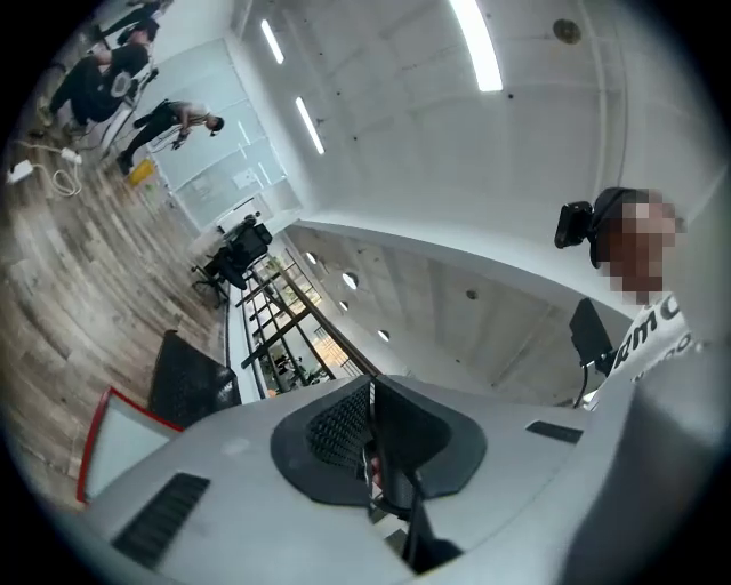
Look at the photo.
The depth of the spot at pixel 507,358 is 3.4 m.
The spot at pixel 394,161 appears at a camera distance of 2.8 m.
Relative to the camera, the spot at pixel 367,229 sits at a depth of 2.3 m.
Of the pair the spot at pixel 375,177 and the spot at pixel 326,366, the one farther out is the spot at pixel 375,177.
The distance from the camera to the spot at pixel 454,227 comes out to 1.7 m.
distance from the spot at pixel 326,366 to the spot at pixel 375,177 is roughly 3.8 m
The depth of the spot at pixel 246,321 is 1.8 m.
